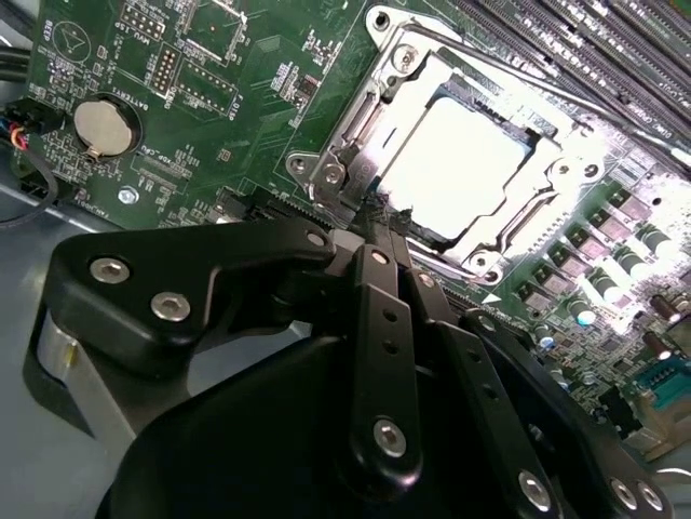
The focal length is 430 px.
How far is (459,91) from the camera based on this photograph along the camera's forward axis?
5.56 inches

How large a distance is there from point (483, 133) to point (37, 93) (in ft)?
0.515

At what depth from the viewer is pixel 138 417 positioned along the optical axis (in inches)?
2.55

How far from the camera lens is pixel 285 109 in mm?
151

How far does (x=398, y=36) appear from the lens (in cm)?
13.4

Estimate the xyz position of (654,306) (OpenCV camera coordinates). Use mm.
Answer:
(137, 22, 186)

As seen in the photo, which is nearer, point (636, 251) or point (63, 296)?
point (63, 296)

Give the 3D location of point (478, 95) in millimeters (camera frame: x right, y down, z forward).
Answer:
(45, -54, 143)

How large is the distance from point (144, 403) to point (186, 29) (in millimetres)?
122

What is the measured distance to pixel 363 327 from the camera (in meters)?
0.084

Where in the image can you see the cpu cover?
[362, 142]

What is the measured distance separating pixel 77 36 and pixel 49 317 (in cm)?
11.5

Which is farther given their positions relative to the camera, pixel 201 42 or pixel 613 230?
pixel 613 230

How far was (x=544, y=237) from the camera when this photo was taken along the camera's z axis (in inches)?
6.79

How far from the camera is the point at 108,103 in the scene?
145 mm

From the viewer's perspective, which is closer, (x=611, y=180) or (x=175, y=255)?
(x=175, y=255)

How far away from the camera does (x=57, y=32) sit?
5.52 inches

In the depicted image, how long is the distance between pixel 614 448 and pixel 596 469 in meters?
0.012
